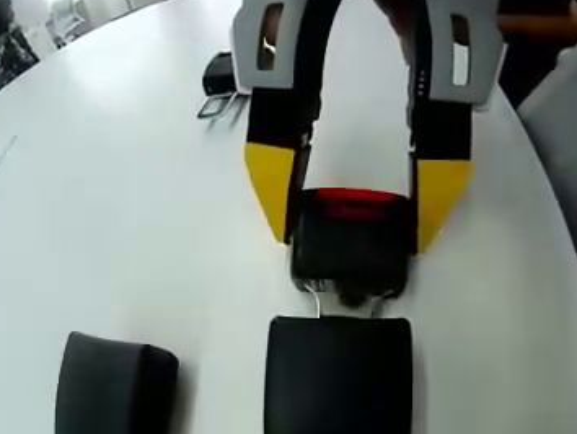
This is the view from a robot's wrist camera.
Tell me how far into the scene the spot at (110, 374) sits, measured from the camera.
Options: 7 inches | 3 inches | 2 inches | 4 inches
4 inches
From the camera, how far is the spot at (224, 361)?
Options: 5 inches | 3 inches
5 inches
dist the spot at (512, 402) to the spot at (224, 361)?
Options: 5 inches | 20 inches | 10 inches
5 inches
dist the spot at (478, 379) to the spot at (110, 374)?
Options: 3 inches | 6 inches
6 inches
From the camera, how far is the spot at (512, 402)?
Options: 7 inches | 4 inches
4 inches
